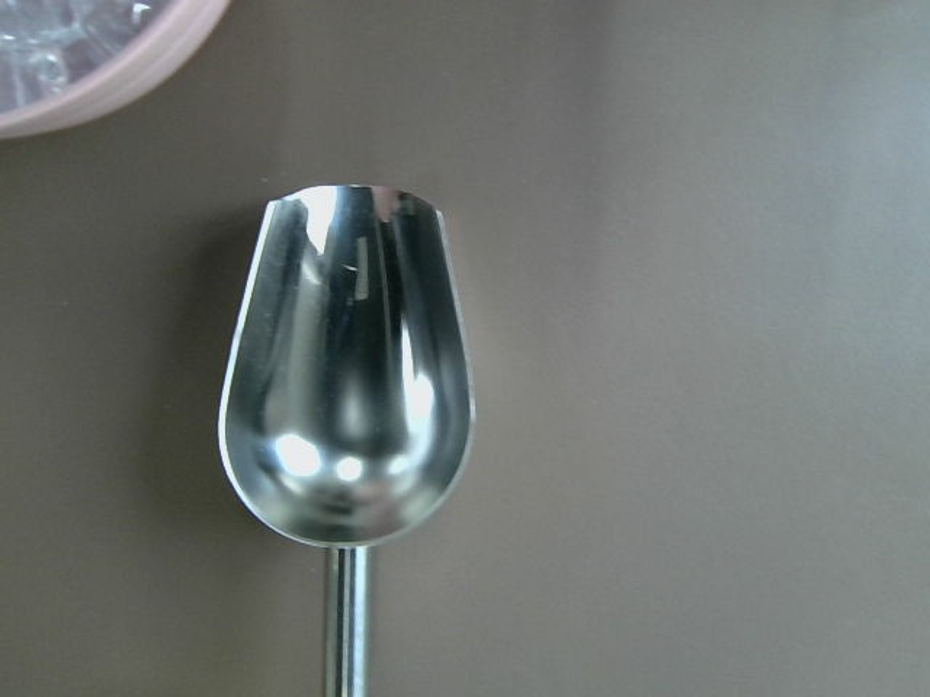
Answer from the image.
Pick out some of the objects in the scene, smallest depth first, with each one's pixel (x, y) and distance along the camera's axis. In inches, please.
- pink bowl: [182, 26]; 7.9 in
- metal scoop: [348, 410]; 10.7 in

